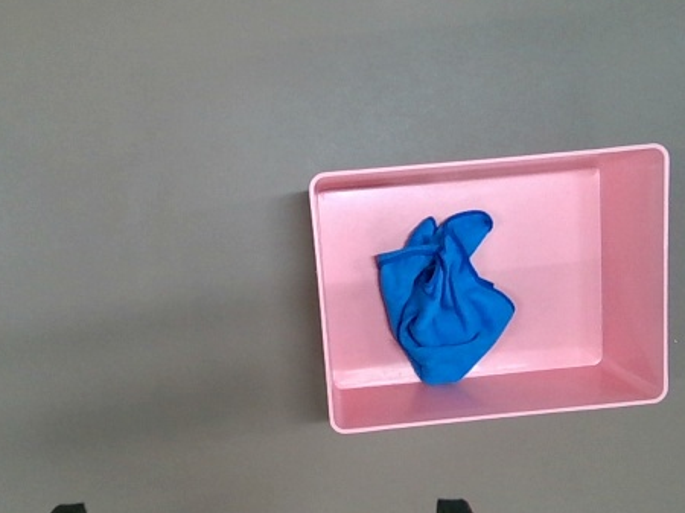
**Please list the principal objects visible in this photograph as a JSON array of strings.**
["tub", "cloth"]

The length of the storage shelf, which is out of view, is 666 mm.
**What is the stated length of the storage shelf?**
666 mm

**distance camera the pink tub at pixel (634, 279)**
Approx. 60.0 cm

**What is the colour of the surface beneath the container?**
The surface is grey.

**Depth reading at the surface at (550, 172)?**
Approx. 63.6 cm

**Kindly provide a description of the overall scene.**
A pink rectangular tub rests on a plain grey surface, and a crumpled blue cloth lies inside it. Two small dark tips, probably belonging to the gripper, are visible at the bottom edge of the image.

